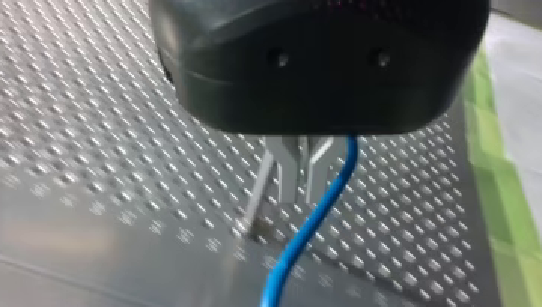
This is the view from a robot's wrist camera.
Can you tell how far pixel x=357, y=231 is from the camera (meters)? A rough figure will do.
roughly 0.35 m
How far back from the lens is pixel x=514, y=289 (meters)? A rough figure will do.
roughly 0.35 m
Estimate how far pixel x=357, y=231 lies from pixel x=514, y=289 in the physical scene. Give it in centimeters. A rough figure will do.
roughly 13 cm
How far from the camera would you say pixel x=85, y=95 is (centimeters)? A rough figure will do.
roughly 38 cm
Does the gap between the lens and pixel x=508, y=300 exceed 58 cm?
no
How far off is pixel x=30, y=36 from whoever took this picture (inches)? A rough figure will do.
roughly 16 in
